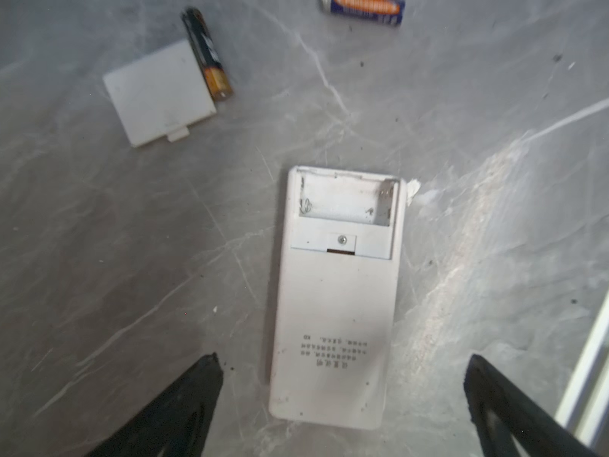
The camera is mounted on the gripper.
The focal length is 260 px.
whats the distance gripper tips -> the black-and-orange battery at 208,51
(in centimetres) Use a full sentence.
From the end effector fingertips to the black-and-orange battery at 208,51 it is 15.6 centimetres.
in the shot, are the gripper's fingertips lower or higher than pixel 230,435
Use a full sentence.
In the shot, the gripper's fingertips appear higher than pixel 230,435.
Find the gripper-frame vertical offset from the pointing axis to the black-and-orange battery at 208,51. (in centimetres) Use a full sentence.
The TCP, moving up or down in gripper coordinates to center on the black-and-orange battery at 208,51, needs to go 10.3 centimetres up.
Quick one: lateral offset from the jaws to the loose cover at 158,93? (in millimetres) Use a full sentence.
Lining my fingers up with the loose cover at 158,93 takes a sideways move of 97 millimetres to the left.
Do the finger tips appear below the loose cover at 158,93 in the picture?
Yes.
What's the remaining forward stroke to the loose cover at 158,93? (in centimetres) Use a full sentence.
Only counting the approach direction, the loose cover at 158,93 is forward of the fingertip plane by 9.2 centimetres.
